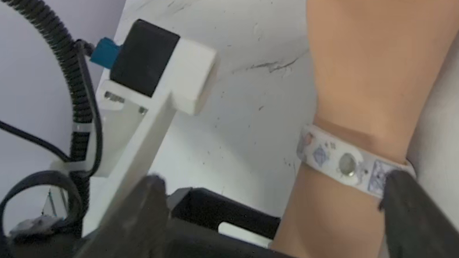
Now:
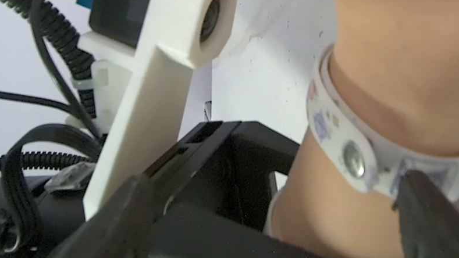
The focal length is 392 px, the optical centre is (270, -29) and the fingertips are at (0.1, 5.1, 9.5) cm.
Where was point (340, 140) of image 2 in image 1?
[337, 157]
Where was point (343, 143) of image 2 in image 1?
[340, 158]
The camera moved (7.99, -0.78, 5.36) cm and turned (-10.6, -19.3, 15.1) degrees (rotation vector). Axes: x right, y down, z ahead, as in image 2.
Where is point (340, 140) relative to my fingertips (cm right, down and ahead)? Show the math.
Same point in image 1: (337, 157)
Lens distortion: small
With the camera's turn undone = (337, 157) rotated by (10.6, 19.3, -15.1) degrees = (519, 51)
Disparity in x = 519 - 340 = 179 px
Pixels from centre = 519 - 270 = 249 px
Depth = (focal length * move right - pixels from centre * move ahead) / disparity = (392 * 7.99 - 249 * 5.36) / 179 = (3132.08 - 1334.64) / 179 = 1797.44 / 179 = 10.0 cm
Right of the camera ≈ 1.8 cm
Down from the camera ≈ 4.1 cm
From the fingertips = (right, down, depth) - fingertips = (1.8, 4.1, 10.0) - (0.1, 5.1, 9.5) = (1.7, -1.0, 0.5) cm
Would the fingertips close on that exact spot? maybe
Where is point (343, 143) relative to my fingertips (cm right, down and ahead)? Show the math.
Same point in image 1: (340, 158)
Lens distortion: small
With the camera's turn undone = (340, 158) rotated by (10.6, 19.3, -15.1) degrees = (523, 51)
Disparity in x = 523 - 343 = 180 px
Pixels from centre = 523 - 270 = 253 px
Depth = (focal length * move right - pixels from centre * move ahead) / disparity = (392 * 7.99 - 253 * 5.36) / 180 = (3132.08 - 1356.08) / 180 = 1776 / 180 = 9.9 cm
Right of the camera ≈ 1.9 cm
Down from the camera ≈ 4.1 cm
From the fingertips = (right, down, depth) - fingertips = (1.9, 4.1, 9.9) - (0.1, 5.1, 9.5) = (1.8, -1.0, 0.4) cm
Would the fingertips close on that exact spot? maybe
